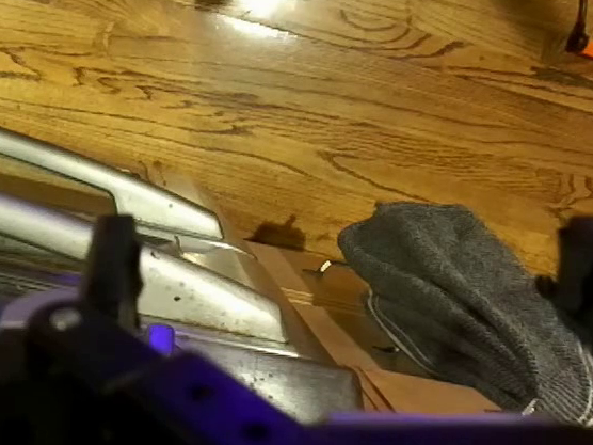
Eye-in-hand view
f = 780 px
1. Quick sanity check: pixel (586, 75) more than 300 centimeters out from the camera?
No
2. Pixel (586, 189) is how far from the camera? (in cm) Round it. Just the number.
149
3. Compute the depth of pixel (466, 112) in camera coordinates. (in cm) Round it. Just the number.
141
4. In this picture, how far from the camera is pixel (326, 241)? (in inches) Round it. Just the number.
55
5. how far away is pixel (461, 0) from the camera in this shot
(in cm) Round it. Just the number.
137
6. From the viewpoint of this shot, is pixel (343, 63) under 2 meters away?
Yes
